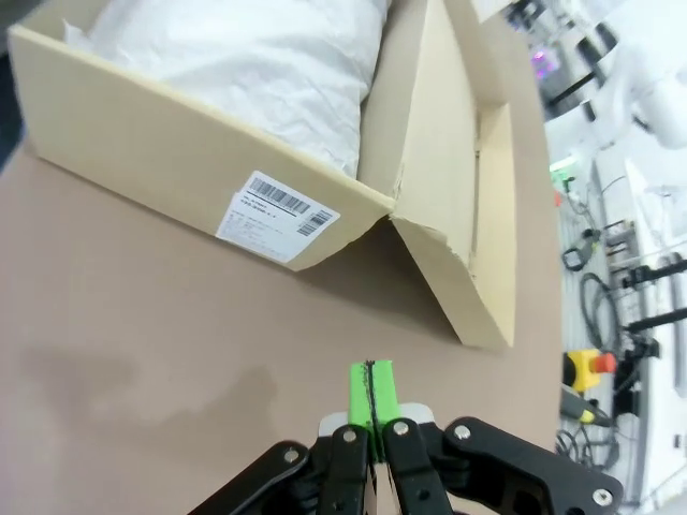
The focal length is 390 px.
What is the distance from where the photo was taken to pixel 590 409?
594 mm

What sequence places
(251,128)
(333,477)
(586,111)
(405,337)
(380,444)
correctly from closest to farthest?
(333,477)
(380,444)
(251,128)
(405,337)
(586,111)

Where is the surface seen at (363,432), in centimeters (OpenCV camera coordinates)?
(0.3, 4.3, 10.2)

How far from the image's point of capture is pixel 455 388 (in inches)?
13.25

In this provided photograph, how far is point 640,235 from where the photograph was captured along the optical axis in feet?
2.915

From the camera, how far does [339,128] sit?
0.223 meters

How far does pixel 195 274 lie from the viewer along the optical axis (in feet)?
0.783

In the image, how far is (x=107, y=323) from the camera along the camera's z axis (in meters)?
0.201

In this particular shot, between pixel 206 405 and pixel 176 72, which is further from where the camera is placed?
pixel 206 405

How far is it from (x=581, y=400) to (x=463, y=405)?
0.408m

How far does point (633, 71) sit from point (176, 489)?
0.947 metres

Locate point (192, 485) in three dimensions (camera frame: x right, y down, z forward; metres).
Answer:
(-0.098, 0.128, 0.203)

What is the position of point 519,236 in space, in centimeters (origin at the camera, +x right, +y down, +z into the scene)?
(21.0, -5.3, 45.3)

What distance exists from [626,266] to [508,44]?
672mm

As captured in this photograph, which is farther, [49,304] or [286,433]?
[286,433]

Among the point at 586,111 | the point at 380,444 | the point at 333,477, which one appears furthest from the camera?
the point at 586,111

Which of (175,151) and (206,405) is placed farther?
(206,405)

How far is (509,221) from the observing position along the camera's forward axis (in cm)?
38.6

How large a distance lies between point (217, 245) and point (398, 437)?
19.7 centimetres

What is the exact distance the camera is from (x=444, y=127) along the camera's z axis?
0.961ft

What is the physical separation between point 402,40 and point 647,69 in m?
0.636

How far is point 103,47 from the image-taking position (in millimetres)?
154

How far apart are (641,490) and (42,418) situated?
3.355 ft
